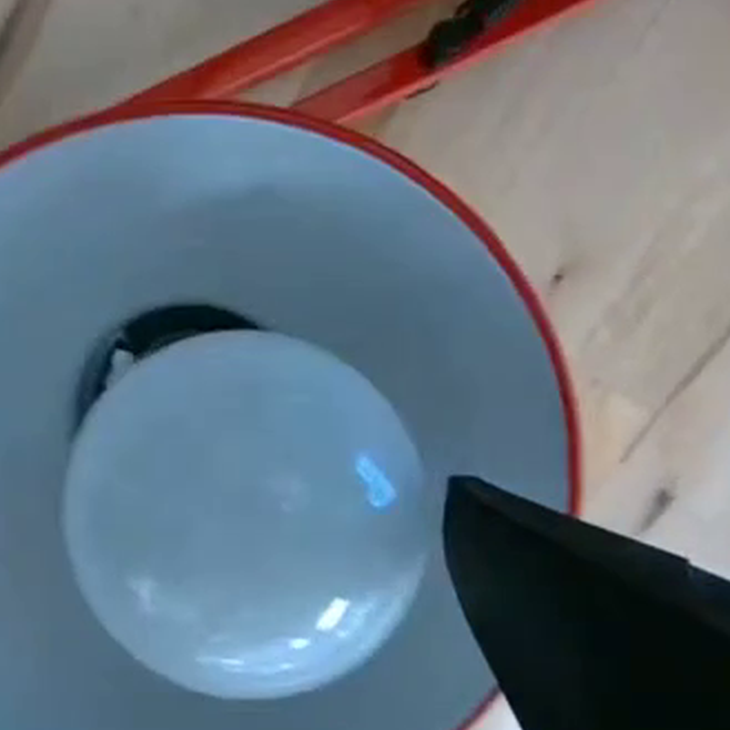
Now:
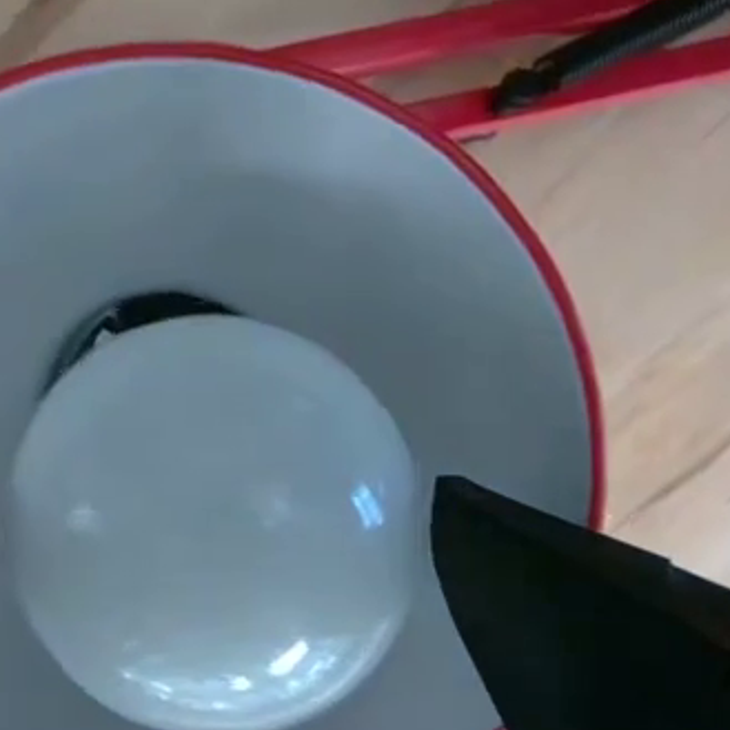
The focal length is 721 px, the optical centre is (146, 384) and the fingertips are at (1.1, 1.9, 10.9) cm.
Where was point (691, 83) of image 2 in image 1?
out of view
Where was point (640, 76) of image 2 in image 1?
out of view
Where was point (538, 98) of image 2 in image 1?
[466, 44]
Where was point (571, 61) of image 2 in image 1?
[489, 2]
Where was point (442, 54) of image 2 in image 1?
[371, 24]
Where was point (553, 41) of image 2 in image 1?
out of view
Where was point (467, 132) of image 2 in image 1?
[411, 89]
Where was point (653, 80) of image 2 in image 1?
out of view
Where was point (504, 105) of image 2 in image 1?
[437, 58]
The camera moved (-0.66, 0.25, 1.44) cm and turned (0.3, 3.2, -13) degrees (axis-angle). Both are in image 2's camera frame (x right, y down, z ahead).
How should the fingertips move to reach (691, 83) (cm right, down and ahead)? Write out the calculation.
In image 1: out of view, so can't triangulate
Depth by eye ≈ 20.8 cm
Right of the camera ≈ 15.9 cm
Down from the camera ≈ -8.8 cm
Offset = (right, down, depth) − fingertips = (15.9, -8.8, 20.8) − (1.1, 1.9, 10.9) = (14.8, -10.7, 9.9) cm
Is that point where the fingertips would close? no
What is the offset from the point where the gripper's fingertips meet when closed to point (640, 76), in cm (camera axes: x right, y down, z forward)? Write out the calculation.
In image 1: out of view, so can't triangulate
Depth by eye ≈ 20.6 cm
Right of the camera ≈ 14.3 cm
Down from the camera ≈ -8.9 cm
Offset = (right, down, depth) − fingertips = (14.3, -8.9, 20.6) − (1.1, 1.9, 10.9) = (13.2, -10.8, 9.7) cm
Is that point where the fingertips would close? no
